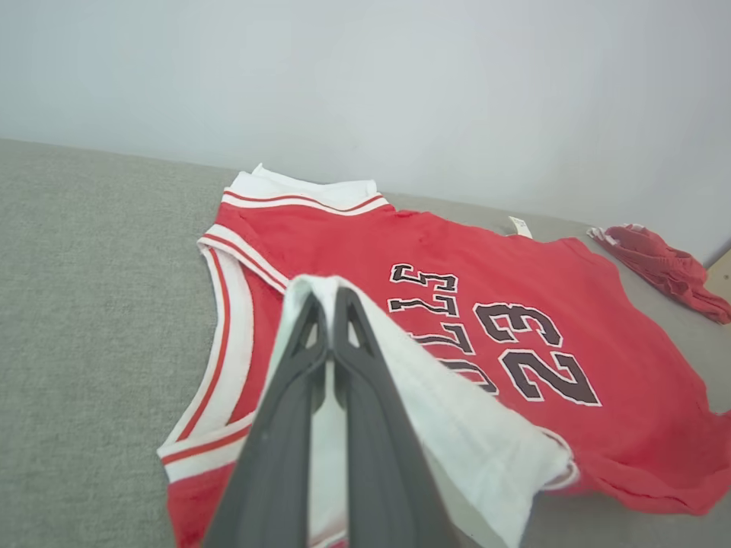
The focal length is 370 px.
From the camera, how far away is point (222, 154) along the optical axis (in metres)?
0.530

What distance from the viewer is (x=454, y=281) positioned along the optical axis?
13.08 inches

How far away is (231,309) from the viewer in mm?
226

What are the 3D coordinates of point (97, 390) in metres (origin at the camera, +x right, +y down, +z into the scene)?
(-0.130, 0.057, 0.163)

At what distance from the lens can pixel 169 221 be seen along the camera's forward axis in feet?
0.907

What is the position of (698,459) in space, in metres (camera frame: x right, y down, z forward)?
(0.224, 0.125, 0.256)

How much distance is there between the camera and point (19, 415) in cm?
14.2

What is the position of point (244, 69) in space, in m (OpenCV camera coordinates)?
(-0.157, -0.266, 0.474)

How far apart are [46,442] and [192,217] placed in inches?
7.56

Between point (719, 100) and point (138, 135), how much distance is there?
3.578 feet

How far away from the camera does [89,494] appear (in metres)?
0.135

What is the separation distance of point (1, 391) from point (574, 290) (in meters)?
0.460

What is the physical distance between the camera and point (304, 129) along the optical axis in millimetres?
552

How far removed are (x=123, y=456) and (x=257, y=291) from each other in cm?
12.1

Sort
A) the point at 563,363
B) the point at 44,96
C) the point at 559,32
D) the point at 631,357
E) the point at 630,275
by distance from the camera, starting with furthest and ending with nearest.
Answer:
1. the point at 559,32
2. the point at 630,275
3. the point at 44,96
4. the point at 631,357
5. the point at 563,363

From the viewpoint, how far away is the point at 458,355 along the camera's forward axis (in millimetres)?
269

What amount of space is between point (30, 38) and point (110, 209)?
0.299 meters

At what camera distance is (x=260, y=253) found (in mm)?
266

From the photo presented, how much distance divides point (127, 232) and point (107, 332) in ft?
0.309

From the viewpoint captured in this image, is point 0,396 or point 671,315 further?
point 671,315

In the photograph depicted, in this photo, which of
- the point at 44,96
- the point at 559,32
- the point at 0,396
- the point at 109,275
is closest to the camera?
the point at 0,396

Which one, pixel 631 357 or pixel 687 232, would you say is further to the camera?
pixel 687 232

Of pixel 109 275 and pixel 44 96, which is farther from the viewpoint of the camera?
pixel 44 96
